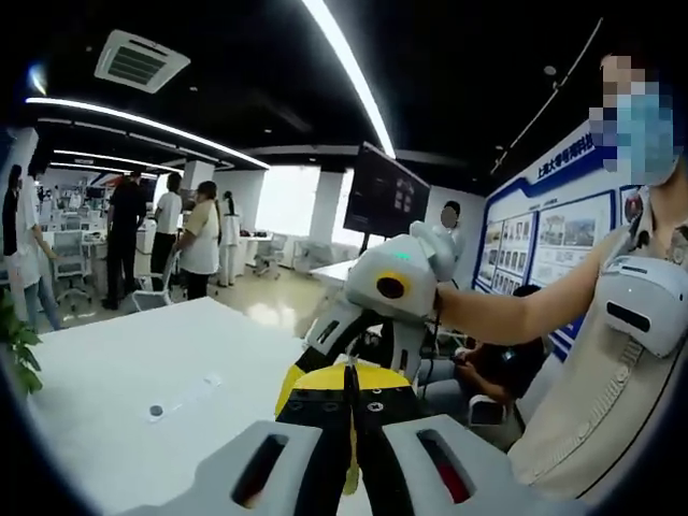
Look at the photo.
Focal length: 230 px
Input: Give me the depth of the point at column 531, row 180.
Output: Approx. 2000 mm.
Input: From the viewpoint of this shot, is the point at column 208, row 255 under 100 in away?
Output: Yep.
